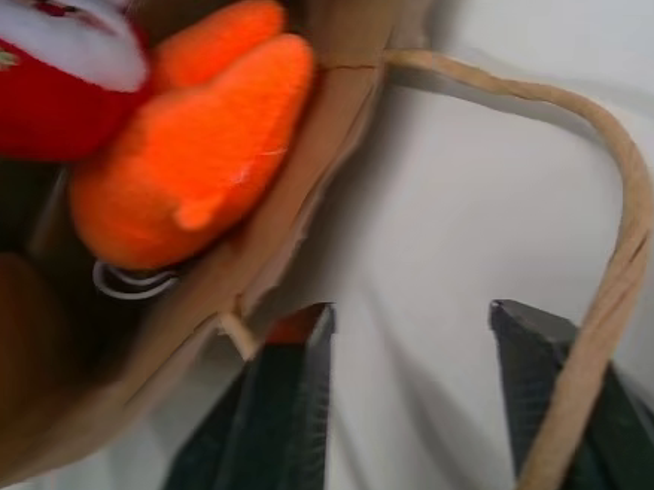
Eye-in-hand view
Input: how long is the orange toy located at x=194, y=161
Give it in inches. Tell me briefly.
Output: The real-world length of the orange toy located at x=194, y=161 comes to approximately 3.7in.
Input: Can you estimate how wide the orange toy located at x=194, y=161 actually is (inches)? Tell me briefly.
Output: The real width of the orange toy located at x=194, y=161 is roughly 1.7in.
